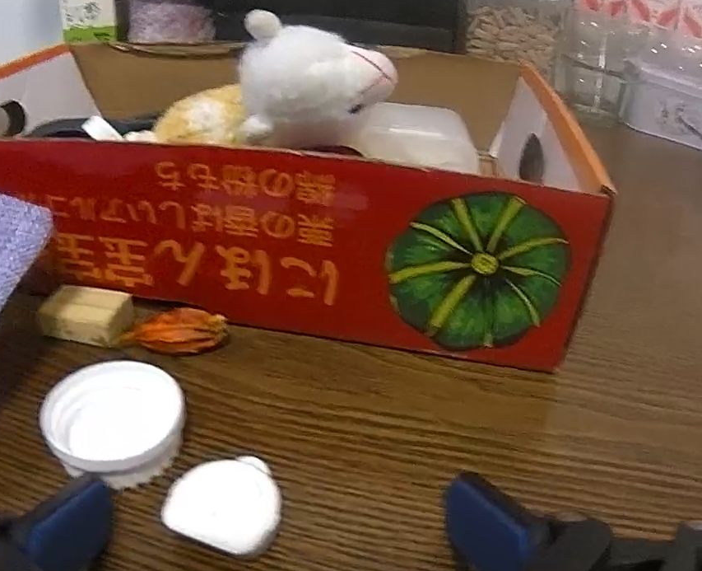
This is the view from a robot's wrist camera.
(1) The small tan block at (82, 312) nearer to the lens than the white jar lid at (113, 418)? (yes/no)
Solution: No
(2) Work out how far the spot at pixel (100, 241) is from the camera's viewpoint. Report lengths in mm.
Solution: 214 millimeters
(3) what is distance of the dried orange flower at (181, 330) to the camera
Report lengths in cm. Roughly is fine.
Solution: 21 centimeters
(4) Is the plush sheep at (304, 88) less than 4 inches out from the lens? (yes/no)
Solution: No
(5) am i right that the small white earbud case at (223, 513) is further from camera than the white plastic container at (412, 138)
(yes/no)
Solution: No
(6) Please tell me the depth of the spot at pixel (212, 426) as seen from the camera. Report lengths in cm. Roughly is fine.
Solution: 18 centimeters
